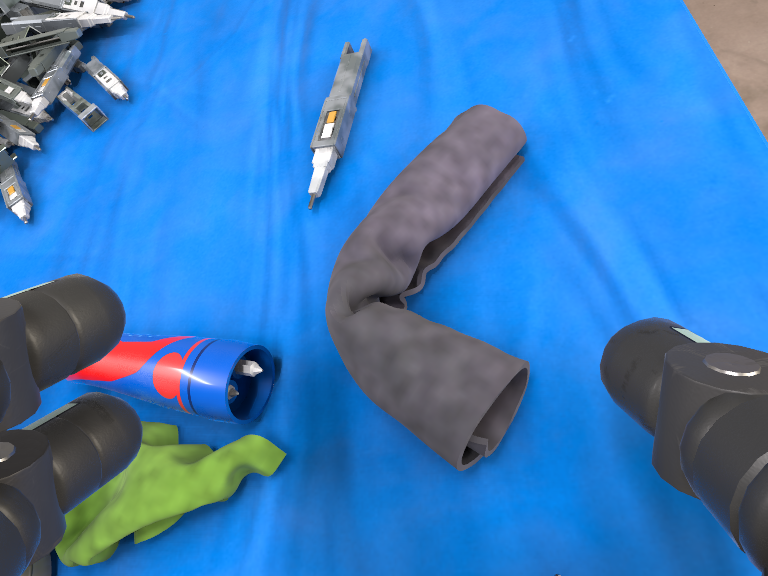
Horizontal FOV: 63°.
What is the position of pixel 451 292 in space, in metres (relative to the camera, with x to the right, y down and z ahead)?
(0.034, 0.002, 0.317)

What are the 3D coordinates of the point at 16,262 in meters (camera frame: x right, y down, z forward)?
(-0.270, -0.019, 0.463)

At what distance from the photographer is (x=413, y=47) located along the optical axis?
17.30 inches

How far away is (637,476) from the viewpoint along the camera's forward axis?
0.793 ft

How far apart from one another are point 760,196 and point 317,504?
0.801ft

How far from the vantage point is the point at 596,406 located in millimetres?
261

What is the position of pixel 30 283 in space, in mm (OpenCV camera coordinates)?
(-248, -3, 443)

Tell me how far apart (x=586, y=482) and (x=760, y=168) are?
171 mm

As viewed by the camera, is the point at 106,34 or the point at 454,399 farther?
the point at 106,34

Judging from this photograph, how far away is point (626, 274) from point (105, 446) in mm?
231

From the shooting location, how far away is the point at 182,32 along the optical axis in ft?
1.873

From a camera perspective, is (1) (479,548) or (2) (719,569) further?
(1) (479,548)

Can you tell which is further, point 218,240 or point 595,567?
point 218,240

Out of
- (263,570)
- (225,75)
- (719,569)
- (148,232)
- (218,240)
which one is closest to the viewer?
(719,569)

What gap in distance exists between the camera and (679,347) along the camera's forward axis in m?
0.132

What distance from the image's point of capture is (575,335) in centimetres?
28.2

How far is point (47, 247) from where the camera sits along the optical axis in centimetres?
46.0

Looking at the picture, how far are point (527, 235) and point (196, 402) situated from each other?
182 mm

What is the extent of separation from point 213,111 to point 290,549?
1.105 ft

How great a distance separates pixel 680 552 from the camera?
0.733 feet

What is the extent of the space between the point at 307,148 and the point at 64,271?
0.190 metres

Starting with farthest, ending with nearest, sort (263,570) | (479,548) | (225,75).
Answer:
(225,75), (263,570), (479,548)

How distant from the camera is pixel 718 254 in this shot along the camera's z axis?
279 millimetres
